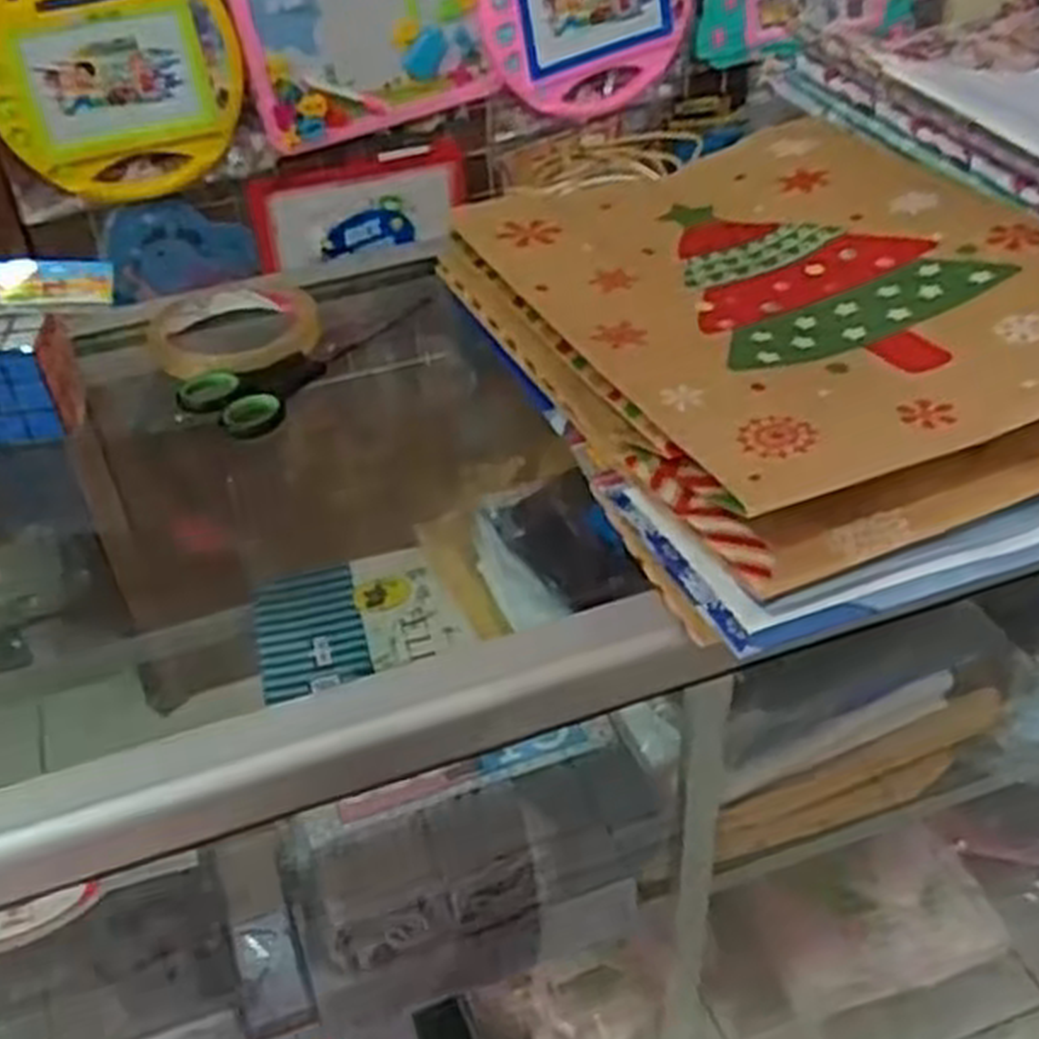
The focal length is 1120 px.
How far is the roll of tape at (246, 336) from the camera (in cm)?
63.9
